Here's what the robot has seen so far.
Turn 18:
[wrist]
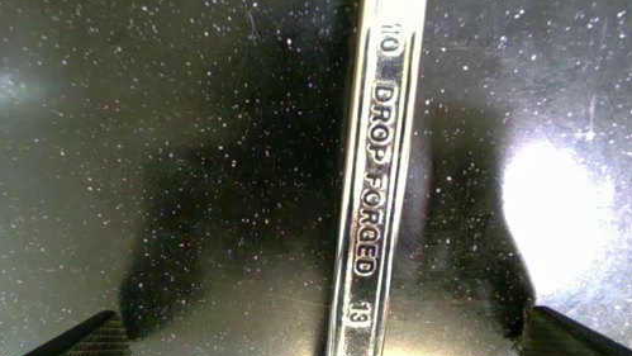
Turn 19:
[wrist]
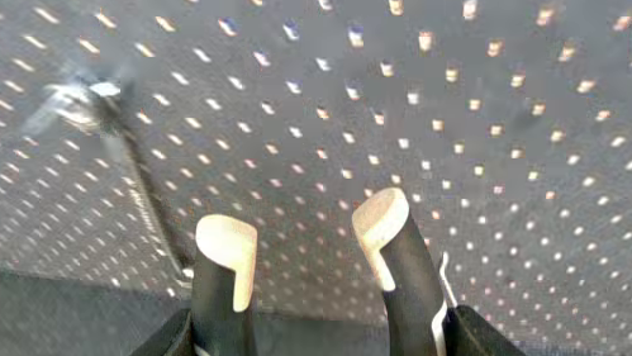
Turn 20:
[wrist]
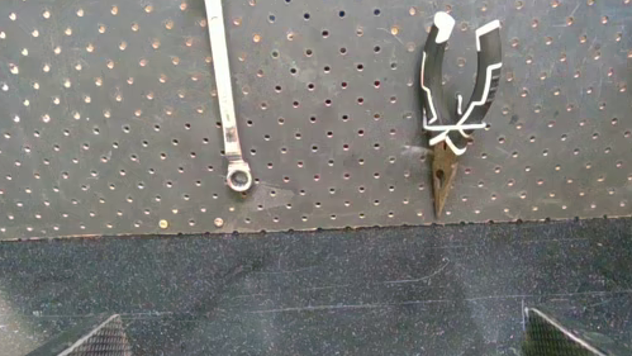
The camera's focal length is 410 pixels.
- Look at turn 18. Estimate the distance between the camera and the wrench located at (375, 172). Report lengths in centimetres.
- 8.4 centimeters.
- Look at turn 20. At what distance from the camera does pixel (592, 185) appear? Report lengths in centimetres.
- 35.5 centimeters.
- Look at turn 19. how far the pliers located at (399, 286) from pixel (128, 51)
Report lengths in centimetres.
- 15.6 centimeters.
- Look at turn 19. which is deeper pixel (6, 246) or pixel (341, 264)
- Pixel (6, 246).
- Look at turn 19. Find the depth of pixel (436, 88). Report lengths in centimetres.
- 17.0 centimeters.
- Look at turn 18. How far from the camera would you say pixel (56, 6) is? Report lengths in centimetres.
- 7.7 centimeters.
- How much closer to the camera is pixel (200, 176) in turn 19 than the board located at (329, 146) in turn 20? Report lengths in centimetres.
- 11.2 centimeters.
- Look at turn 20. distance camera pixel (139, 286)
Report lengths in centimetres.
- 32.6 centimeters.
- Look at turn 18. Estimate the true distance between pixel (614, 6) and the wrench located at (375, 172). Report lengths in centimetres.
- 5.4 centimeters.
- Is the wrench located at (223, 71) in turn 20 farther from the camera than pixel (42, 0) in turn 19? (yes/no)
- Yes.
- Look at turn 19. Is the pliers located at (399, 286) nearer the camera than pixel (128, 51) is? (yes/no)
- Yes.
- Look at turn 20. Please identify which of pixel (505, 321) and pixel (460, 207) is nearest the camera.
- Pixel (505, 321).
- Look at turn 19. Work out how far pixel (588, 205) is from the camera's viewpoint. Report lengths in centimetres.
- 20.4 centimeters.
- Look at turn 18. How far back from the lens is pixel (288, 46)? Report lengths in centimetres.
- 7.9 centimeters.
